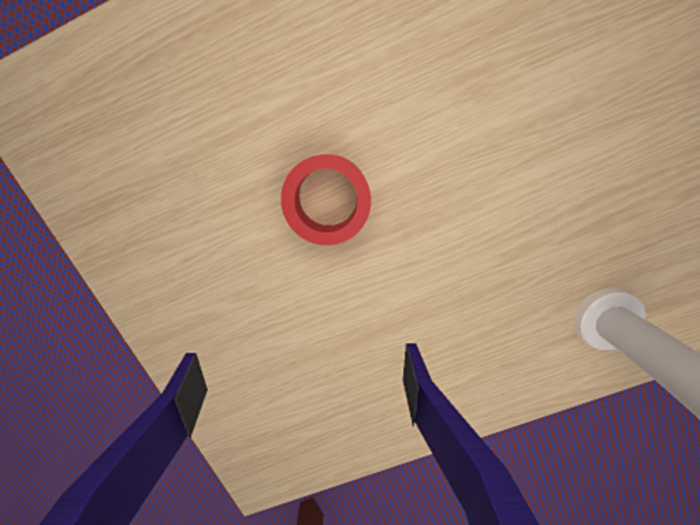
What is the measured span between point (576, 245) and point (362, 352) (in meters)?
0.335

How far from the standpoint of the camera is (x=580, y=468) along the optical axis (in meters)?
1.405

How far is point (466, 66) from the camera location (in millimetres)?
436

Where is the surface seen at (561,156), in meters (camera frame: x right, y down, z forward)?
(0.270, -0.136, 0.466)

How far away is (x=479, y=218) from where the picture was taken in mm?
489

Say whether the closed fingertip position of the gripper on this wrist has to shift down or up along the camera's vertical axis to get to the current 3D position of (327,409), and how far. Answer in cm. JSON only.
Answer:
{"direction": "down", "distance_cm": 18.7}

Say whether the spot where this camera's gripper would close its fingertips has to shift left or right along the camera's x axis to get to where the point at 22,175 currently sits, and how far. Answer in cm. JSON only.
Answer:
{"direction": "left", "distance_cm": 40.6}

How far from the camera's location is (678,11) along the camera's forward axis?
0.419m

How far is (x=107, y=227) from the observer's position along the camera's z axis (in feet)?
1.622

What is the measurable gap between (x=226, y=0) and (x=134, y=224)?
0.300m

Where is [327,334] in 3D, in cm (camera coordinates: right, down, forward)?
(-3.3, 10.7, 54.0)

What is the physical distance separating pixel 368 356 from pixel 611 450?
1.394 meters

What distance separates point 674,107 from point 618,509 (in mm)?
1702

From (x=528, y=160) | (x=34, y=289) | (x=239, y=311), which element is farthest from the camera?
(x=34, y=289)

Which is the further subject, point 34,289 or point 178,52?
point 34,289

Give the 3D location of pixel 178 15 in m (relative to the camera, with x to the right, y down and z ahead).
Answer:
(-0.199, -0.286, 0.422)

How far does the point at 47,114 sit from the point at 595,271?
0.750m

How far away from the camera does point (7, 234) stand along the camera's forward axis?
114.3cm

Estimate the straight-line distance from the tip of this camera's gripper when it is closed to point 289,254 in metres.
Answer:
0.353

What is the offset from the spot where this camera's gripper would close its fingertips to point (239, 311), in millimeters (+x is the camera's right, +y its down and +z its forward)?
(-140, 24, 367)

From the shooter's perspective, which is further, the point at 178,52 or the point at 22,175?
the point at 22,175

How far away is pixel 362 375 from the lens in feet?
1.839

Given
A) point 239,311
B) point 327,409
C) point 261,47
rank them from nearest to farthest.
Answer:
point 261,47, point 239,311, point 327,409

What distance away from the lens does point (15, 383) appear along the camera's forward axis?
4.269 feet

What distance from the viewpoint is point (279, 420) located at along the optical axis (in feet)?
1.920

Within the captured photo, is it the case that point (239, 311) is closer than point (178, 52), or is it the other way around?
point (178, 52)

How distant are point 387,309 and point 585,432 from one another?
1298mm
